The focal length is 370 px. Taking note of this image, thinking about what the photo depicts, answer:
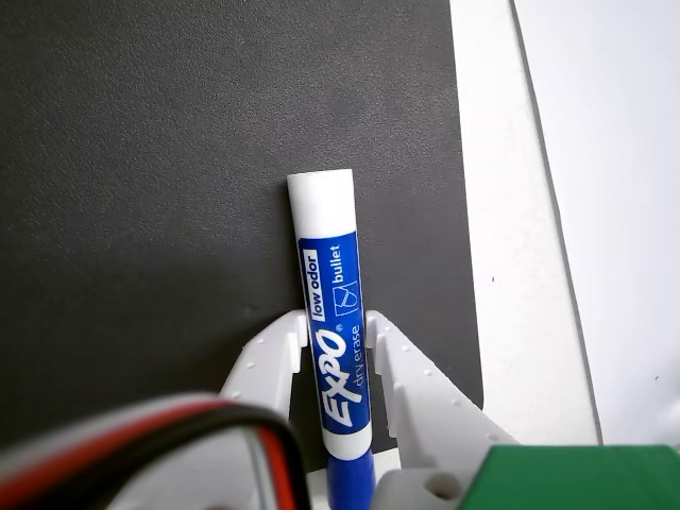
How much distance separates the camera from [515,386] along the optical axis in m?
0.19

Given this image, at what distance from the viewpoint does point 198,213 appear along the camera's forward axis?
0.424 ft

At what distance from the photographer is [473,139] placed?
0.501 feet

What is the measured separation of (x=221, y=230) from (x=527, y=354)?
0.16 meters

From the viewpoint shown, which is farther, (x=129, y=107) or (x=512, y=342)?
(x=512, y=342)

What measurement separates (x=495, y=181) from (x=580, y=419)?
0.15m

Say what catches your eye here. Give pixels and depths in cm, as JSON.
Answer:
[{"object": "blue marker", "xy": [332, 320], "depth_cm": 13.3}]

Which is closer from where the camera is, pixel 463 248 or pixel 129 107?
pixel 129 107

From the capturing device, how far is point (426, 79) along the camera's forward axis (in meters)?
0.14

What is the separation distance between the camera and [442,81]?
13.9 centimetres

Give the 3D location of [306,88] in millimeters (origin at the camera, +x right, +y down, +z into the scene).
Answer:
(-11, -60, 129)

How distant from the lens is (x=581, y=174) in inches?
6.63

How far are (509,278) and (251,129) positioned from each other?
131 mm

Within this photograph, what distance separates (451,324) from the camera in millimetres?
169

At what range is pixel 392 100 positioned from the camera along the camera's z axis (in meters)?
0.14

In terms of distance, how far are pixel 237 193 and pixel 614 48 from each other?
0.560 ft

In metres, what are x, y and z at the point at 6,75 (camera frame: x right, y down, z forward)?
(-0.099, -0.055, 0.107)
